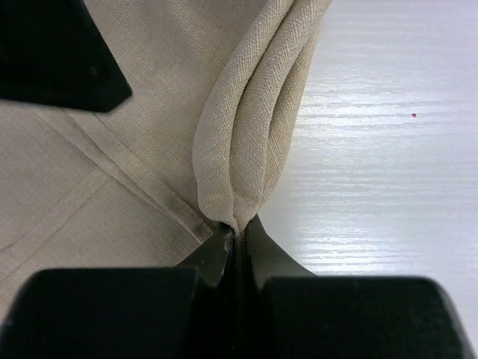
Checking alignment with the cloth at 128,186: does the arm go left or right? left
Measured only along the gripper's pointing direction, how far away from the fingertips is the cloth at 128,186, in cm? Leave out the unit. 1.4
